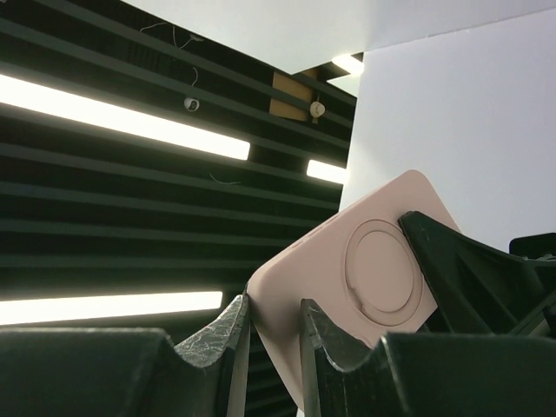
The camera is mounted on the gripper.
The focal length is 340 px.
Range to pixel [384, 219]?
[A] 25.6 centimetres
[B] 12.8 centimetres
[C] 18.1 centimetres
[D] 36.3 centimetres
[C] 18.1 centimetres
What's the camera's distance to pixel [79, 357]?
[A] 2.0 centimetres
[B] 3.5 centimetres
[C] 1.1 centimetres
[B] 3.5 centimetres
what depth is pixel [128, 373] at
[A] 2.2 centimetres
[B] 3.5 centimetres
[B] 3.5 centimetres
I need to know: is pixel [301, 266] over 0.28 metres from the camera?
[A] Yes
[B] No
[B] No
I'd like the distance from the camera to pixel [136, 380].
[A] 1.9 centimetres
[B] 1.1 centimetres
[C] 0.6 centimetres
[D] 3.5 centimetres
[D] 3.5 centimetres
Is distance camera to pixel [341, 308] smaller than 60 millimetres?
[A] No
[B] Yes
[A] No
